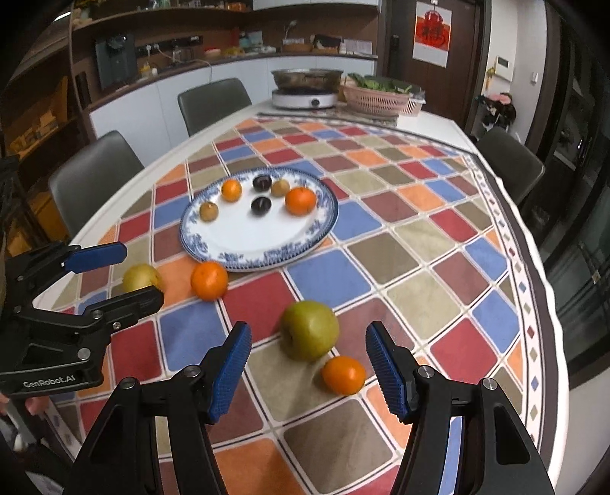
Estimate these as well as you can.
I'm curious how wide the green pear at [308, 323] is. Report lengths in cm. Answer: ~4.7 centimeters
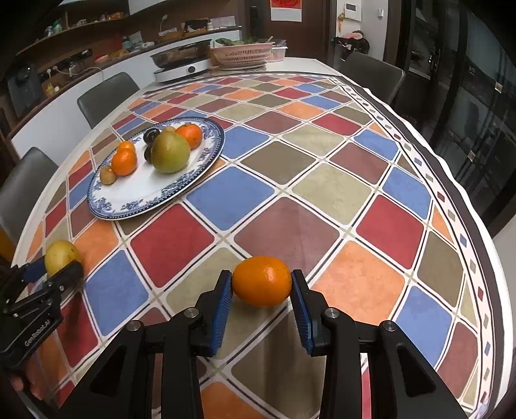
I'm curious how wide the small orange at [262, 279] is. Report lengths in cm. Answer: ~3.4 centimeters
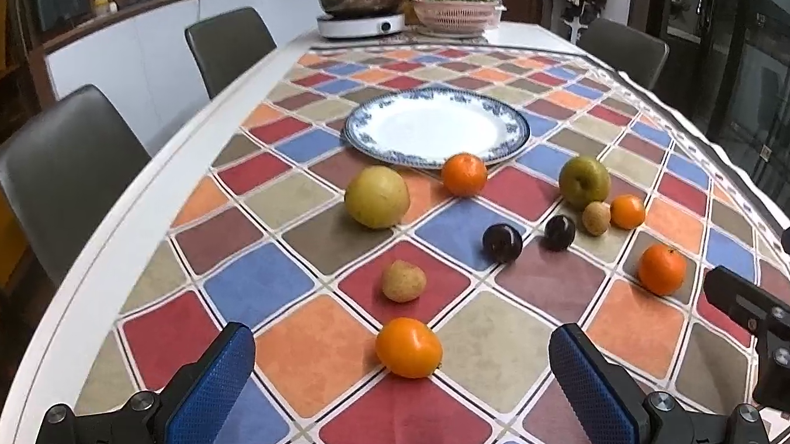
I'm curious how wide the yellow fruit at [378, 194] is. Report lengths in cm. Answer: ~4.6 centimeters
